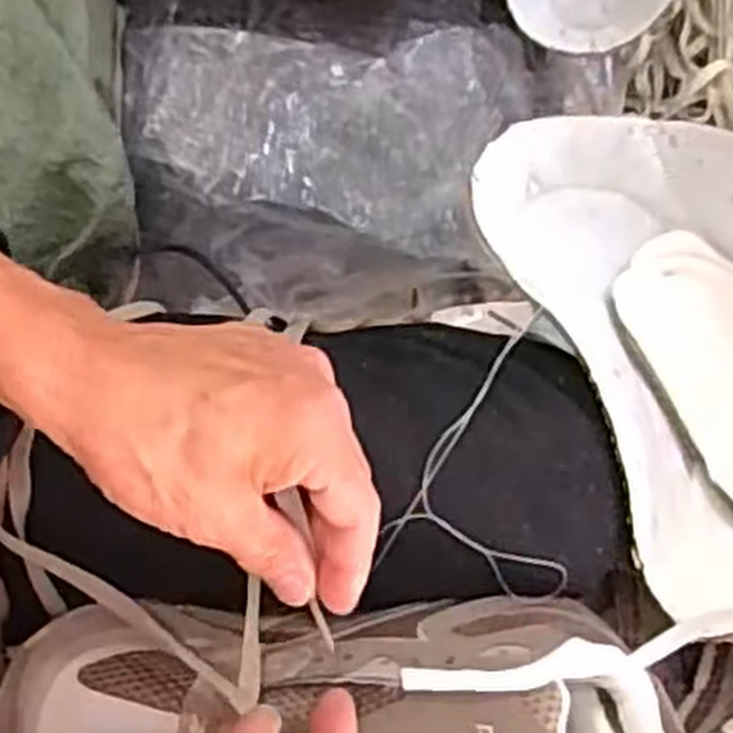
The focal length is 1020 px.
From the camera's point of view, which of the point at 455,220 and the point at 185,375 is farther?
the point at 455,220

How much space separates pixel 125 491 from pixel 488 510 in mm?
133

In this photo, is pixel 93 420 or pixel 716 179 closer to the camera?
pixel 93 420

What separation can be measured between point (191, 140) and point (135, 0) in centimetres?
11.1

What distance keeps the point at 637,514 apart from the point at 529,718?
8.9 cm

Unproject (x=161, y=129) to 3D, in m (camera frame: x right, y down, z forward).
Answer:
(-0.136, -0.156, 0.673)

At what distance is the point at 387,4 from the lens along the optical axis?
0.692 metres

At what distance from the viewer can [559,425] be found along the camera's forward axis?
1.231 ft

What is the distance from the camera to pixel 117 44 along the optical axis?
26.91 inches

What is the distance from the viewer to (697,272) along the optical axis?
443mm

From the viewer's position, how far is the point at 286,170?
67.2 centimetres

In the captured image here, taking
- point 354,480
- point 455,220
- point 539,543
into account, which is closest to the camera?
point 354,480

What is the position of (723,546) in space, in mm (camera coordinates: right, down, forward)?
(136, 70, 405)

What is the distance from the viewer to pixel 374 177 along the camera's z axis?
0.692m

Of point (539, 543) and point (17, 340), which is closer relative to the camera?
point (17, 340)

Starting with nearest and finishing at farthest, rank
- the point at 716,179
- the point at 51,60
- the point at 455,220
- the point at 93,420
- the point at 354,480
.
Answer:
the point at 93,420 → the point at 354,480 → the point at 716,179 → the point at 51,60 → the point at 455,220

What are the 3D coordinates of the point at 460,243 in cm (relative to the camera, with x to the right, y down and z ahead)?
(6.3, -8.4, 72.0)

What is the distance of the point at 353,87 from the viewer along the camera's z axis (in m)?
0.677

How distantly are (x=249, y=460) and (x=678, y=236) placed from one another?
0.238 metres

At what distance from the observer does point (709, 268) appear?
44.4 centimetres

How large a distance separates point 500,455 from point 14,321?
0.174 metres

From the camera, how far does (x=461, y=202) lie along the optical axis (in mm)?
718

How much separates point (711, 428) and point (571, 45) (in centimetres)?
35.7
